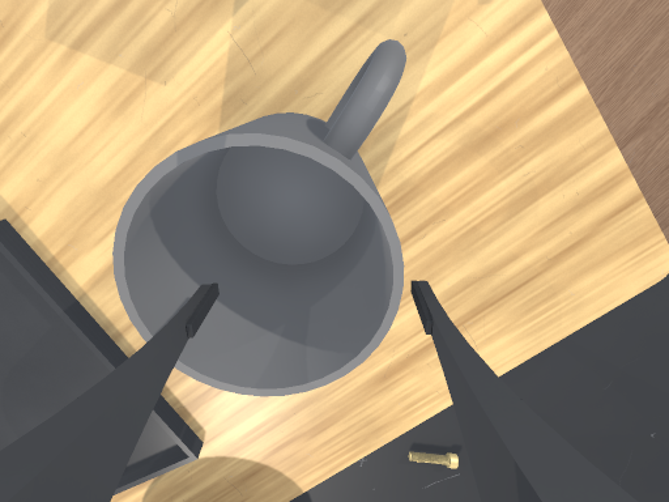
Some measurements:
Align with the surface at (169, 381): left or right? Reply in plain English.
Compared with the jaws, the surface at (169, 381) is off to the left.
What's the planar correction from the current tool axis to the tray at (65, 364), in mm? Reply in plain English.
For the TCP to aim directly at the tray at (65, 364), the required in-plane correction is 155 mm to the left and 89 mm down.
Where does the bolt at (435, 459) lie vertically with respect to the gripper's line of approach, according to the wrist camera, in mm? Reply in plain English.
Viewed through the wrist-mounted camera, the bolt at (435, 459) is displaced vertically from the gripper's boresight by 170 mm down.
